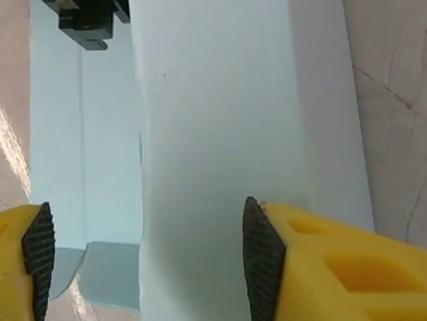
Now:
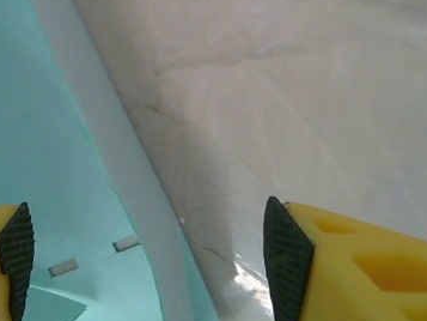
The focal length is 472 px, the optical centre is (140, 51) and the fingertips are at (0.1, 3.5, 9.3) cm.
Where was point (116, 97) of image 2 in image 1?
[351, 76]
